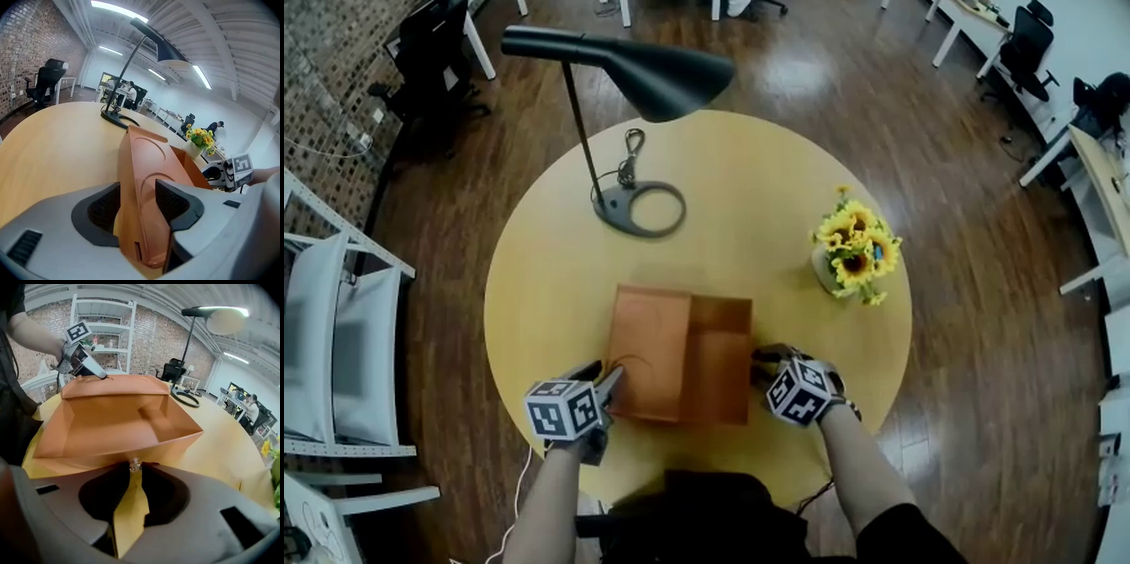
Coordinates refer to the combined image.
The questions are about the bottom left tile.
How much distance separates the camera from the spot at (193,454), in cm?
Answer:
I'd estimate 15.6 cm.
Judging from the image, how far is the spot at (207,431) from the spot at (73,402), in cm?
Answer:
About 38.1 cm apart.
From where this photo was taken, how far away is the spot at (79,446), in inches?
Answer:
4.9 in from the camera.
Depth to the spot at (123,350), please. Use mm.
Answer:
Roughly 1103 mm from the viewpoint.
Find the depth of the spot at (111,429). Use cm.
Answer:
I'd estimate 16.5 cm.
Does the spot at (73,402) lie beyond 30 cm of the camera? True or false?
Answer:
false
